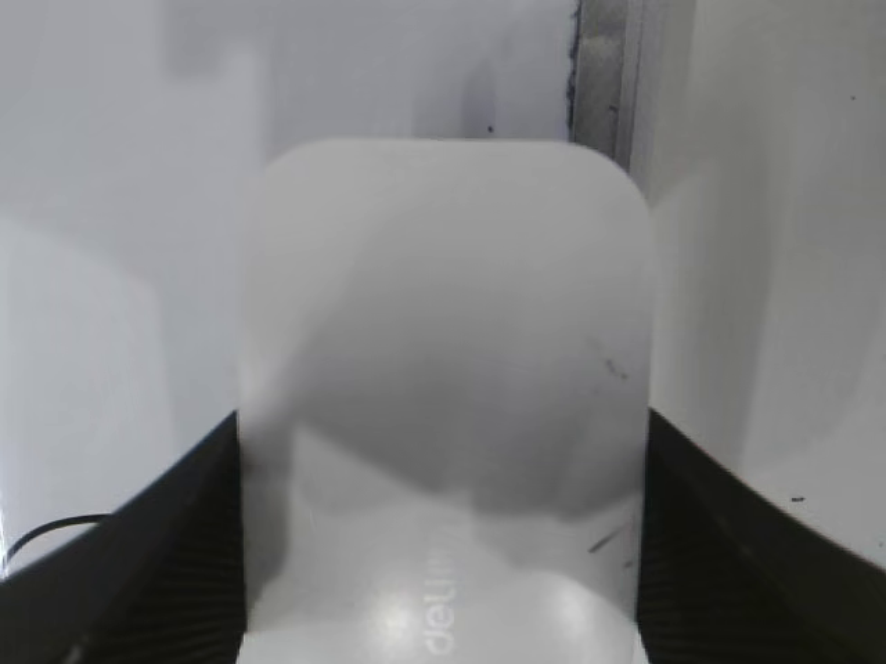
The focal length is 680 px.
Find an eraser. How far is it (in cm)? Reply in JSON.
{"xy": [445, 346], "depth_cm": 9.8}
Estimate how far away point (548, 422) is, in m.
0.099
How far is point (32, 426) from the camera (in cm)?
17.6
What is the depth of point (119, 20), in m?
0.154
